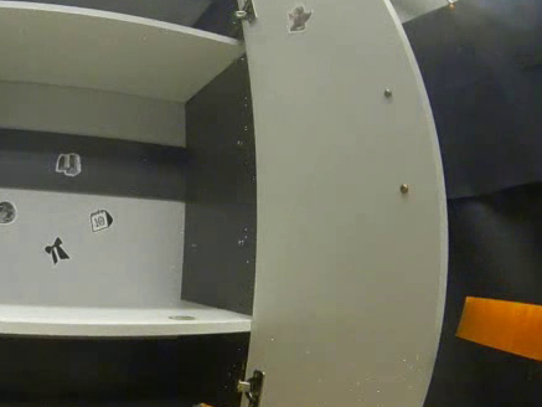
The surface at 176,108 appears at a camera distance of 70.4 cm.
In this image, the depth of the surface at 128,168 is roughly 63.4 cm.
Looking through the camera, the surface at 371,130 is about 35.0 cm away.
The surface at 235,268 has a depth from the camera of 53.5 cm.
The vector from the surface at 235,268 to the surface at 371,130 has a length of 29.0 cm.
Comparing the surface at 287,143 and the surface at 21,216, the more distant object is the surface at 21,216.
